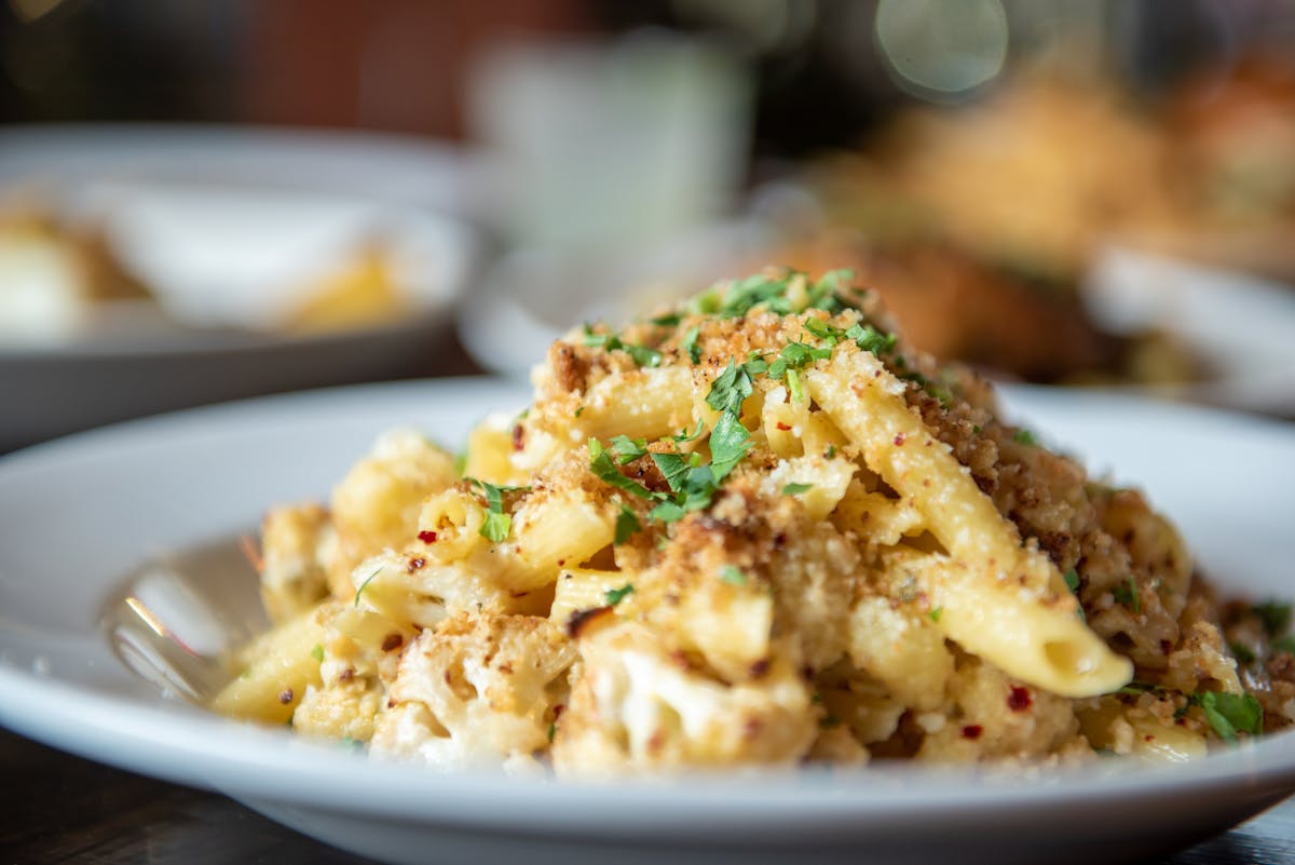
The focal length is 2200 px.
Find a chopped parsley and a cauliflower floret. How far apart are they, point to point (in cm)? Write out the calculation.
Chopped parsley: at (622, 346), depth ≈ 36.1 cm
Cauliflower floret: at (675, 710), depth ≈ 28.9 cm
Offset in the image plane ≈ 5.1 cm
Depth offset = 36.1 − 28.9 = 7.2 cm
Distance = √(offset in the image plane² + depth offset²) = √(5.1² + 7.2²) = 8.8 cm
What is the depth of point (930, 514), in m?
0.319
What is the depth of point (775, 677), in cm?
29.0
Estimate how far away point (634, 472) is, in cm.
33.4
